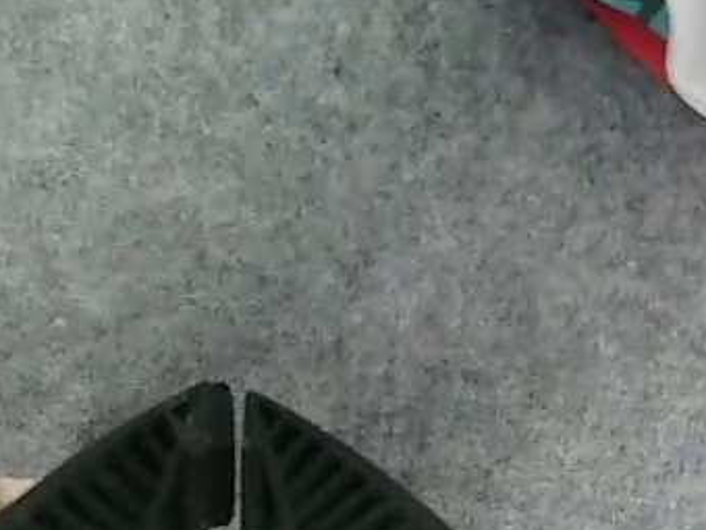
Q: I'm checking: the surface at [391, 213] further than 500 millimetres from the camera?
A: Nope.
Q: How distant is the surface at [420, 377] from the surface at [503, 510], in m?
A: 0.044 metres.
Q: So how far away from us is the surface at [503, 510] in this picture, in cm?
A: 24.5 centimetres.
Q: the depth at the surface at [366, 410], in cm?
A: 23.5 centimetres.
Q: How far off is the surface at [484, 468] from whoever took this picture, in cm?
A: 24.1 centimetres.
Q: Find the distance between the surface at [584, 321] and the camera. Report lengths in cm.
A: 23.1 centimetres.
